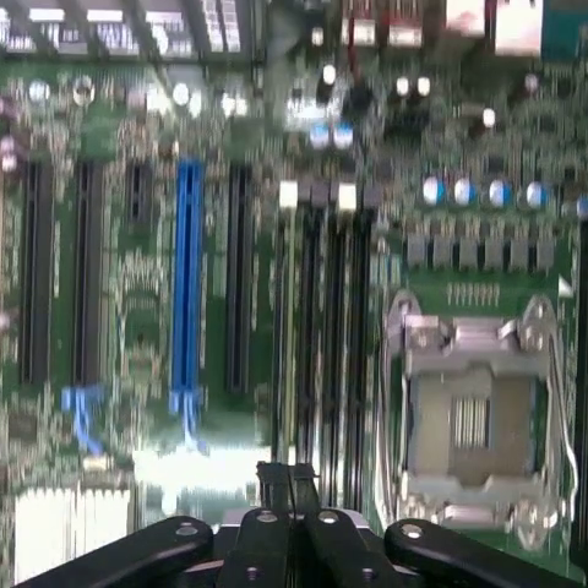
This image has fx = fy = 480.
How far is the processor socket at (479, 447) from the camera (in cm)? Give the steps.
Physical size ≈ 8.6 cm
Opposite edges: (478, 318), (480, 528)
Size in the image = √((480 - 478)² + (528 - 318)²) = 210 px
Distance from the camera = focal length · physical size / size in the image = 480 · 8.6 / 210 = 19.7 cm
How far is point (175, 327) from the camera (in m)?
0.189
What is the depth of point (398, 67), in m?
0.195
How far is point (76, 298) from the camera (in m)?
0.194
